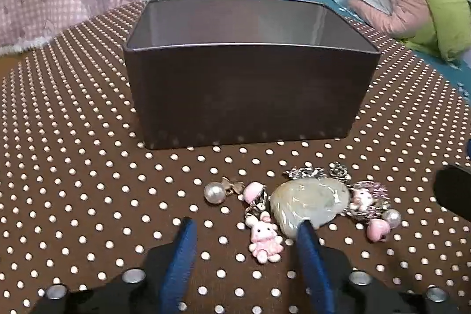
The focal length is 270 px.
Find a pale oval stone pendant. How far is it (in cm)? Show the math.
Pixel: (310, 205)
Opposite edges: (300, 178), (321, 226)
Apparent size = √((321 − 300)² + (226 − 178)²) = 52 px
Physical size ≈ 2.8 cm
Depth = focal length × physical size ÷ apparent size = 270 × 2.8 ÷ 52 = 14.5 cm
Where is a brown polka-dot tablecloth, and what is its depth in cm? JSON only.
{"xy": [49, 191], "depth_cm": 13.3}
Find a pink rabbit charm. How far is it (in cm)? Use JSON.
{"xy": [265, 238], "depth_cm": 12.5}
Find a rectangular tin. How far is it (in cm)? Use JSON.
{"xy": [251, 95], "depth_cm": 14.5}
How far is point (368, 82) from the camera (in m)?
0.15
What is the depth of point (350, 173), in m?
0.16
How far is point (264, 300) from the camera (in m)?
0.11
